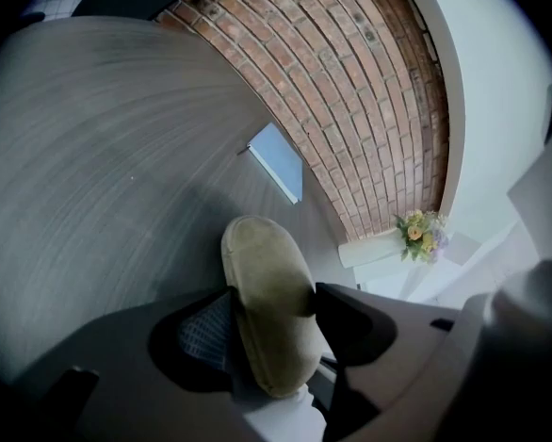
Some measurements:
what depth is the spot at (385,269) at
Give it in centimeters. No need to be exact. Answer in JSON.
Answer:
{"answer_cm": 89}
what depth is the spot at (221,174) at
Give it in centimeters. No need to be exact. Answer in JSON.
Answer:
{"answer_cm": 15}
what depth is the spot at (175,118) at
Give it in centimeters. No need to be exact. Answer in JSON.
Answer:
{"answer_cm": 11}
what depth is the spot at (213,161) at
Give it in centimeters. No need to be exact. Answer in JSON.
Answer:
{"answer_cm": 15}
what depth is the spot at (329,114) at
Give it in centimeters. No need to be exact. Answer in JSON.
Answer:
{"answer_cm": 42}
